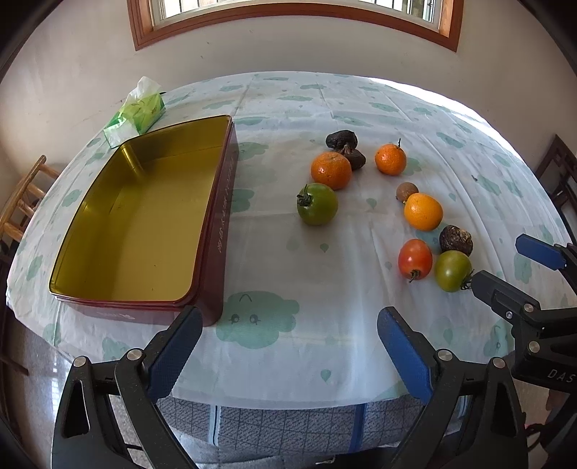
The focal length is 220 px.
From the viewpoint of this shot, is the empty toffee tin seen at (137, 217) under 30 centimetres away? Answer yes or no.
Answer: Yes
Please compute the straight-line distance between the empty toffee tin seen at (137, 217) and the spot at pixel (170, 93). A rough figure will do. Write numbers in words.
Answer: Fifty-six centimetres
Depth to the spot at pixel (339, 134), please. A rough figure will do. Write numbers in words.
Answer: Twenty-four centimetres
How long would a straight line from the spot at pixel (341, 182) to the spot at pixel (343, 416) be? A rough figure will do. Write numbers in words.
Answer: Twenty centimetres
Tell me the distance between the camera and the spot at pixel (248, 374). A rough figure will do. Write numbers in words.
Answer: Thirteen centimetres
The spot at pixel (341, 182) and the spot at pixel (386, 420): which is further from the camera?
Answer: The spot at pixel (341, 182)
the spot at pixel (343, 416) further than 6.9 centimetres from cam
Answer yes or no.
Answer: Yes
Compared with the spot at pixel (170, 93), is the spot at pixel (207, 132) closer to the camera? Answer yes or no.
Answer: Yes
